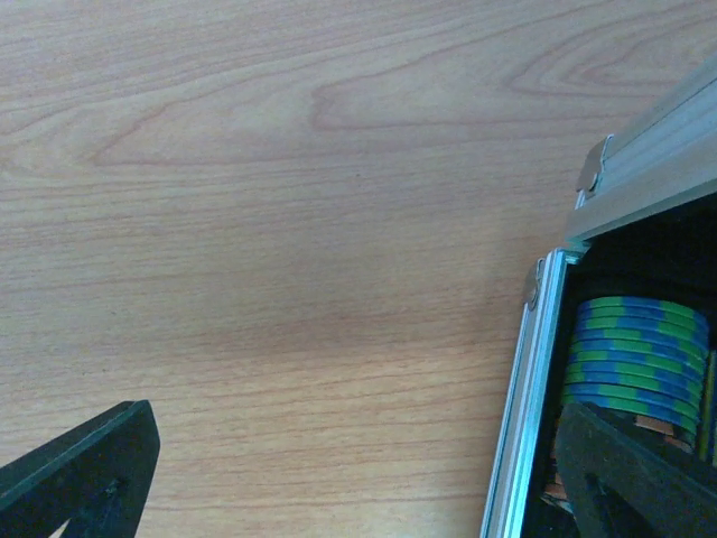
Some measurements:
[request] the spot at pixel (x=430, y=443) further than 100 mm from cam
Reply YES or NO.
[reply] YES
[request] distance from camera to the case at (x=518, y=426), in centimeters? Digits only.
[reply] 14.5
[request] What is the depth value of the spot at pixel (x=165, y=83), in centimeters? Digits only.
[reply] 21.4
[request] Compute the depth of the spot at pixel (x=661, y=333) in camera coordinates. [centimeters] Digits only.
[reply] 13.1
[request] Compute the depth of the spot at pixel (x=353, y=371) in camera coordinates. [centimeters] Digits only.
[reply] 17.8
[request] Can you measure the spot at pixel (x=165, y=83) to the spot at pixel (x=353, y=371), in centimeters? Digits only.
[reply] 16.6
